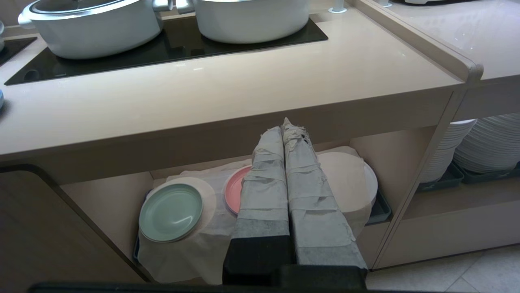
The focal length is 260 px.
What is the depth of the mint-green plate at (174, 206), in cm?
76.8
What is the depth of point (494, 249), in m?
1.10
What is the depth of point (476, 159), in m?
0.87
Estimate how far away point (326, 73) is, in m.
0.52
